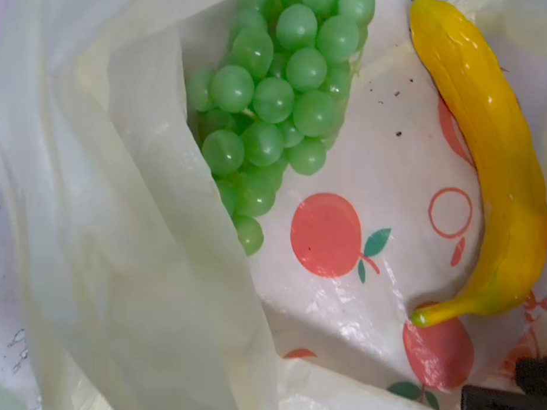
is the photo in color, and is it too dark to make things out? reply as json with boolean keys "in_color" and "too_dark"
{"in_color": true, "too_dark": false}

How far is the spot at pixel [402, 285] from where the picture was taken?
9 in

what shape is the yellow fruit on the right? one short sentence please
it's long and curved.

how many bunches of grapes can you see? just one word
one

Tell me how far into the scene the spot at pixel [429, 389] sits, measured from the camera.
9 in

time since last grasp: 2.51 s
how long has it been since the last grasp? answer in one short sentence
it's been 2.51 s since the last grasp.

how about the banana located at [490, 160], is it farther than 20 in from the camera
No

